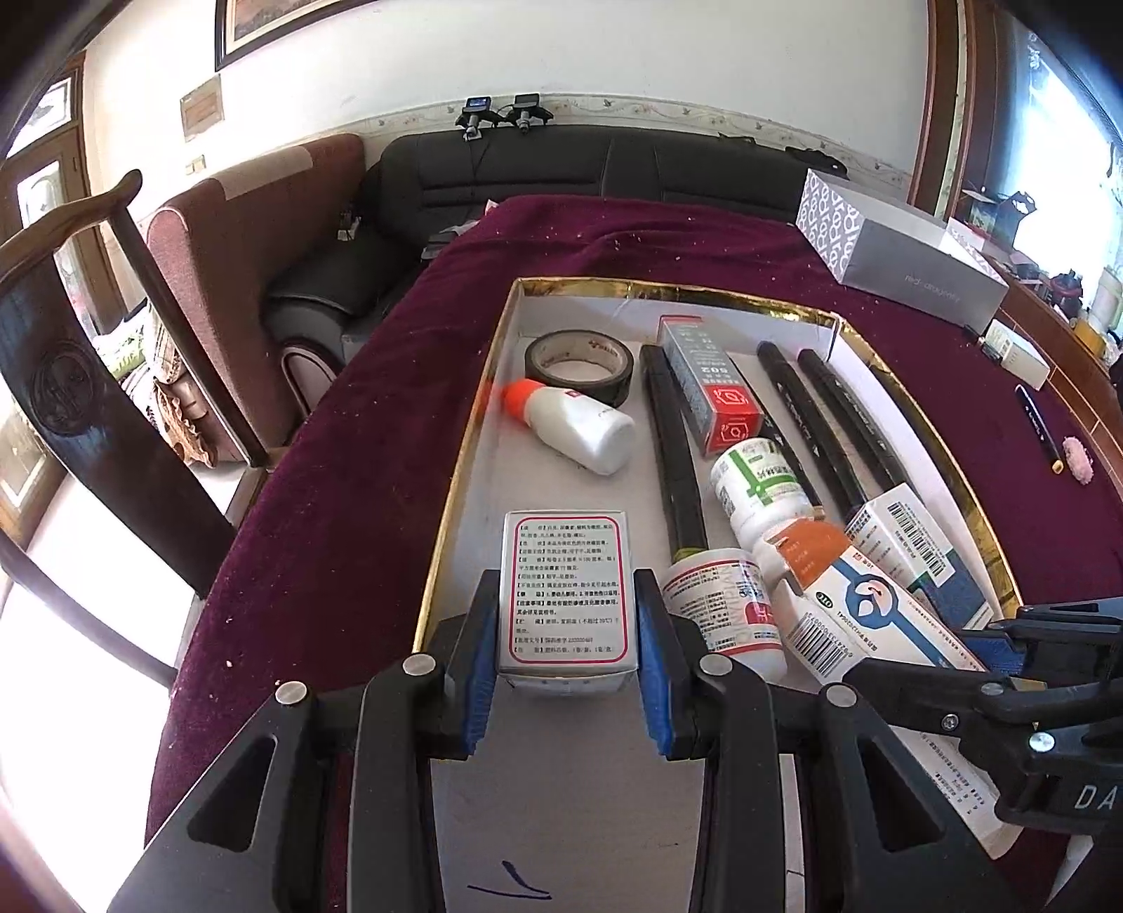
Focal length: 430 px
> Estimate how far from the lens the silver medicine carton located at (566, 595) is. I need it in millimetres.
Around 101mm.
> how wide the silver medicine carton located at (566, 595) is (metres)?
About 0.033m across.
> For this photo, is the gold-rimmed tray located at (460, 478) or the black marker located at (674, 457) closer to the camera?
I'd say the gold-rimmed tray.
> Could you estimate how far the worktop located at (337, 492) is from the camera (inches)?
6.9in from the camera.
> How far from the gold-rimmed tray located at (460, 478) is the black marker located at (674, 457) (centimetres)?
Roughly 9.3cm.
